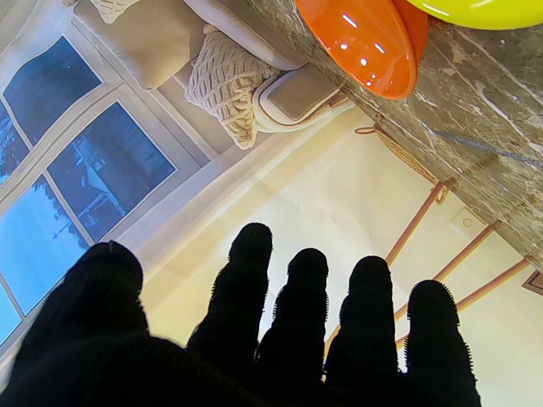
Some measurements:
> I'm wondering how far the spot at pixel (373, 77) is from the orange dish at (371, 45). In inches, please. Leave out the unit.
1.0
> What's the 3D distance the spot at pixel (92, 127) to the spot at pixel (447, 232)? In inches, please. Leave out the unit.
26.7
> What's the camera depth reading for the spot at pixel (92, 127)? In inches, please. Leave out the unit.
24.5
> Looking at this photo, would you say the spot at pixel (80, 169) is nearer to the camera than the orange dish at (371, 45)?
No.
> how far is the spot at pixel (487, 109) from the spot at pixel (80, 169) in real life
In inches, please. Leave out the unit.
25.9
> For this photo, is the spot at pixel (447, 232) or the spot at pixel (487, 109) closer to the camera?
spot at pixel (487, 109)
> If you stretched a string from the spot at pixel (512, 193) straight to the spot at pixel (432, 178), how long would it be? In inches, please. Leave out the unit.
6.4
